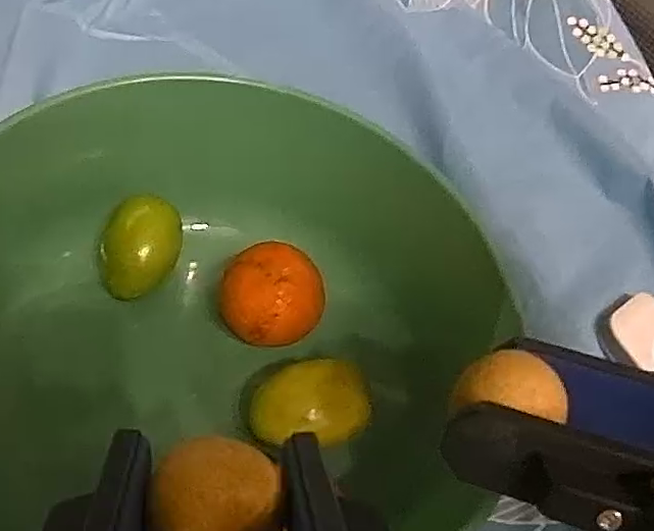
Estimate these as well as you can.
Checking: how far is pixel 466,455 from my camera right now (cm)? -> 12.0 centimeters.
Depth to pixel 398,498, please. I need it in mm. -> 207 millimeters.
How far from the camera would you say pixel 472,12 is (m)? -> 0.514 meters.
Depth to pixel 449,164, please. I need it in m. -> 0.343 meters.
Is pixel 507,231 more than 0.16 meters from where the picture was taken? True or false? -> True.
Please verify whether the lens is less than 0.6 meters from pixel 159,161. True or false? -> True.
